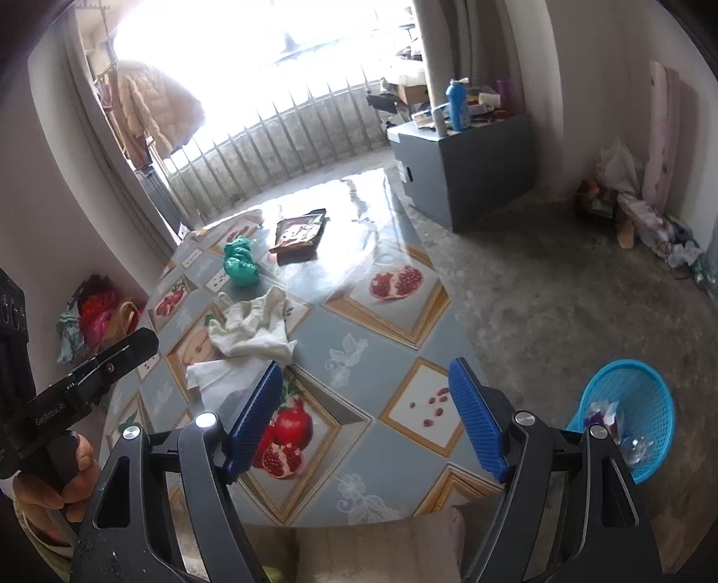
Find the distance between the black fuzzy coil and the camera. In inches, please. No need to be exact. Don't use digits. not in frame
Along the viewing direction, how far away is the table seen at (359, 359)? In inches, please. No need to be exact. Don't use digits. ten inches
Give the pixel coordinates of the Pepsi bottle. no Pepsi bottle in this image
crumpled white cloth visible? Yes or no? yes
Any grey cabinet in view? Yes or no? yes
